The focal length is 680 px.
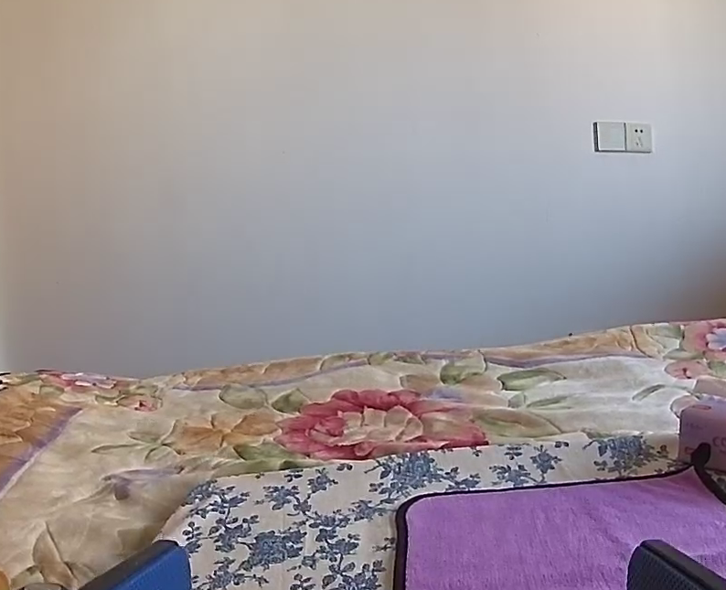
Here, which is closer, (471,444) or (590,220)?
(471,444)

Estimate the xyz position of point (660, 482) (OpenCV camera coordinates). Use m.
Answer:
(0.277, 0.170, 0.573)

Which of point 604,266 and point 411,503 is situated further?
point 604,266

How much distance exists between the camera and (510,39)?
1.773m

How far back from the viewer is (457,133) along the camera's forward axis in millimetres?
1817

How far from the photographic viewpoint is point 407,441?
820 mm

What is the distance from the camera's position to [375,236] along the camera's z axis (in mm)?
1863

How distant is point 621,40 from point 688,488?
157.8cm

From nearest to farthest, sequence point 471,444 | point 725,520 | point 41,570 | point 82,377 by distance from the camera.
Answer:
1. point 725,520
2. point 41,570
3. point 471,444
4. point 82,377

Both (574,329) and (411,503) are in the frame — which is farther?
(574,329)

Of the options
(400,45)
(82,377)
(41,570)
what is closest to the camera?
(41,570)

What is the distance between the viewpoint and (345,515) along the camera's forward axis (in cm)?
57.8

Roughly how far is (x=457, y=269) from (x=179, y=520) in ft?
4.515

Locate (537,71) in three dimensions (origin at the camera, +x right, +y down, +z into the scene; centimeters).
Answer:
(47.0, -63.2, 178.5)

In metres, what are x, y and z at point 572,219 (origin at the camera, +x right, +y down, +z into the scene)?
(0.581, -0.222, 1.838)

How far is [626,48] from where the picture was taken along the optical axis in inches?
69.38

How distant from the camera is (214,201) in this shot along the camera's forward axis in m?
1.857

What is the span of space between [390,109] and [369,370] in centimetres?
96.4

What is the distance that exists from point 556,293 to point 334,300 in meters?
0.623

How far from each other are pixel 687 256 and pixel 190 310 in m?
1.445

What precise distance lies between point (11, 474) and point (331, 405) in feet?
1.492

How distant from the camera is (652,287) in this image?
1.856 m

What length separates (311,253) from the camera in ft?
6.146
